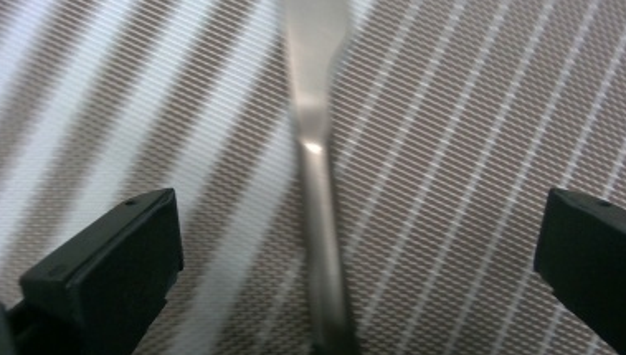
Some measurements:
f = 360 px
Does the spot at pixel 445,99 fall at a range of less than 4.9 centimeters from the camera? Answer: no
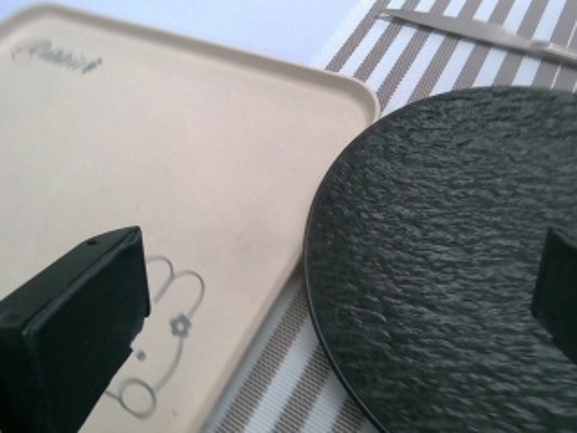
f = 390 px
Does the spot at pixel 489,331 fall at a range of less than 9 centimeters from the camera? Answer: no
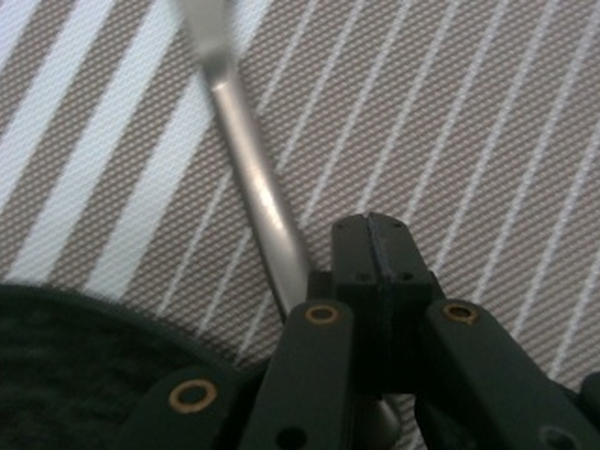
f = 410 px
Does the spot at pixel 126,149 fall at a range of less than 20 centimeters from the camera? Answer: yes
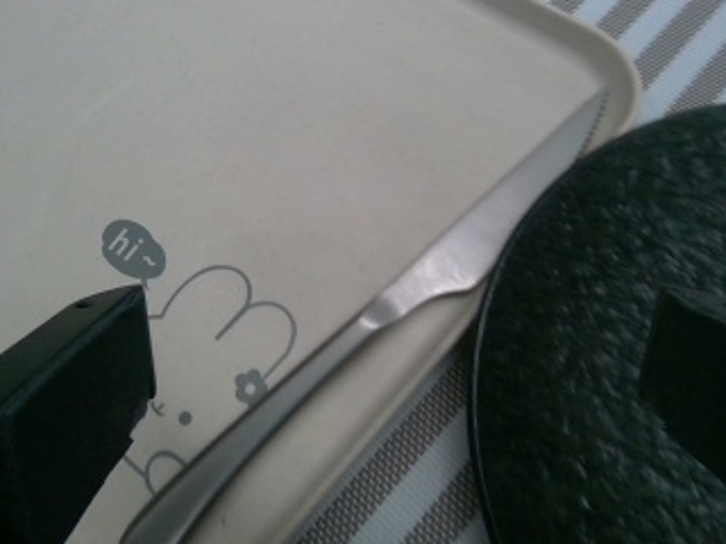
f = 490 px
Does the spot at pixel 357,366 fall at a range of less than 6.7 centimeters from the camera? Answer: no
